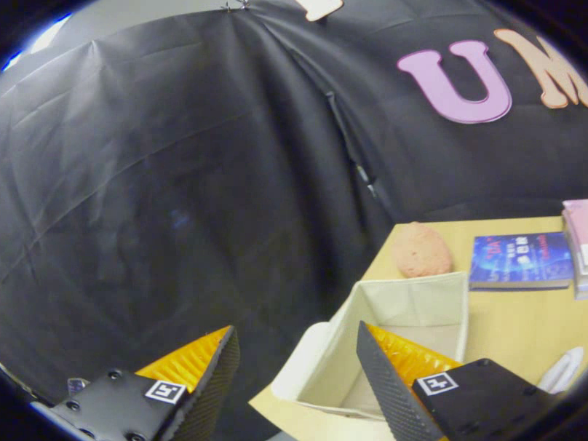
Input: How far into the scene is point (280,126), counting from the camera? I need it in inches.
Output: 27.5 in.
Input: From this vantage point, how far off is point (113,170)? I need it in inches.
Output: 17.0 in.
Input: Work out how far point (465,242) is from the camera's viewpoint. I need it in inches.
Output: 21.1 in.
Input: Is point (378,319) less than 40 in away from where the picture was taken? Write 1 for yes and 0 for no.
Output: 1
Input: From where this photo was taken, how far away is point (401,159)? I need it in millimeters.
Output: 764 mm.
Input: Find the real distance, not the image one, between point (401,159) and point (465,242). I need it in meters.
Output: 0.402 m.
